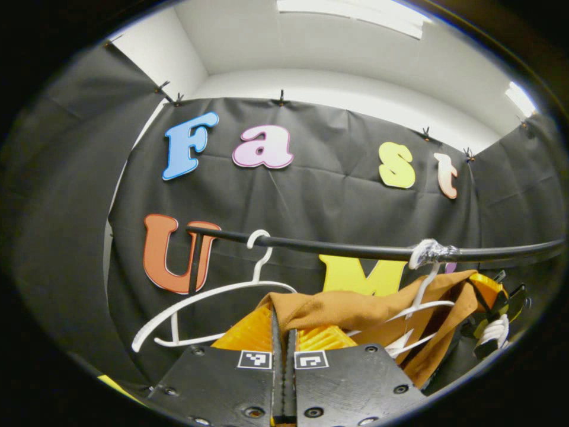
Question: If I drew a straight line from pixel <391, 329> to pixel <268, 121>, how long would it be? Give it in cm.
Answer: 77.3 centimeters

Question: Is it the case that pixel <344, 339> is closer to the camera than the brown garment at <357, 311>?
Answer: Yes

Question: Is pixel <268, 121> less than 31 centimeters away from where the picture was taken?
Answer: No

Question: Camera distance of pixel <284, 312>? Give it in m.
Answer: 0.106 meters

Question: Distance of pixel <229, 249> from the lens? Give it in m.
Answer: 0.545 meters

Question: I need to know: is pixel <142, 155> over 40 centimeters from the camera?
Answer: Yes

